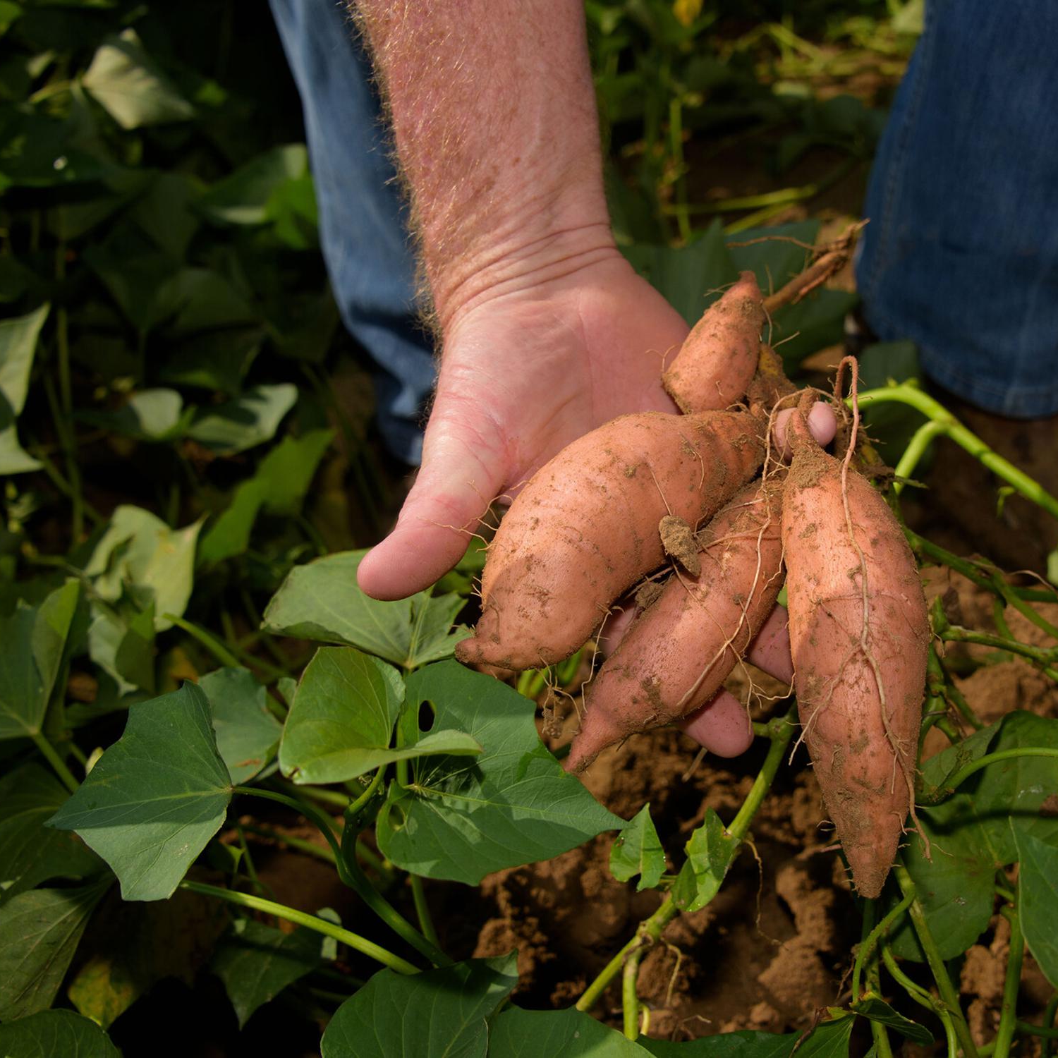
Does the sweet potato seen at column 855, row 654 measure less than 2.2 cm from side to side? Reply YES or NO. NO.
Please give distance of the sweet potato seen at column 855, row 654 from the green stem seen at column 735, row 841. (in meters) 0.083
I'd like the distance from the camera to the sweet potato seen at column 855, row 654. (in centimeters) 46.3
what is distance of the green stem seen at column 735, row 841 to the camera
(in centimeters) 44.6
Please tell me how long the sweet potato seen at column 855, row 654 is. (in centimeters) 18.1
